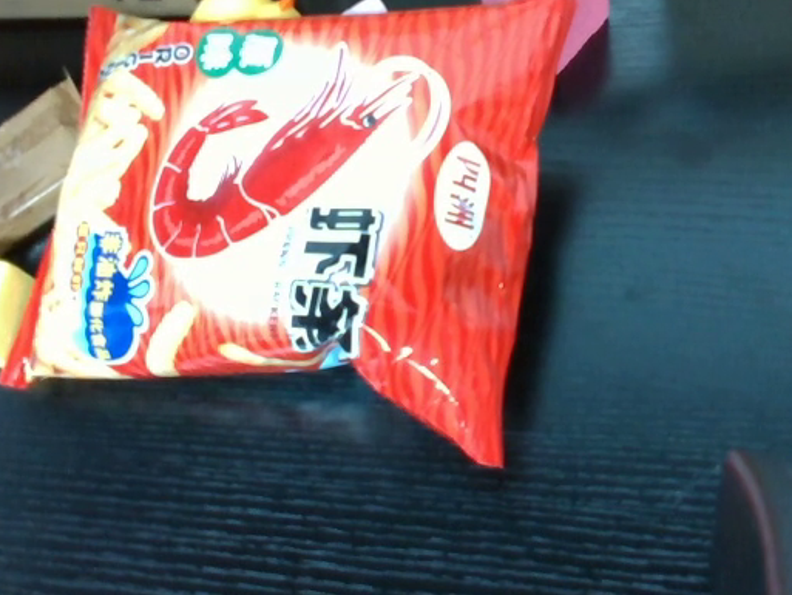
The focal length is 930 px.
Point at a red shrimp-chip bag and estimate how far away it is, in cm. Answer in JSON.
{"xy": [295, 192], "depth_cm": 31.0}
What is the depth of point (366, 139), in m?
0.31
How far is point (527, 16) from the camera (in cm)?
31.6
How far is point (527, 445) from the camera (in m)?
0.33
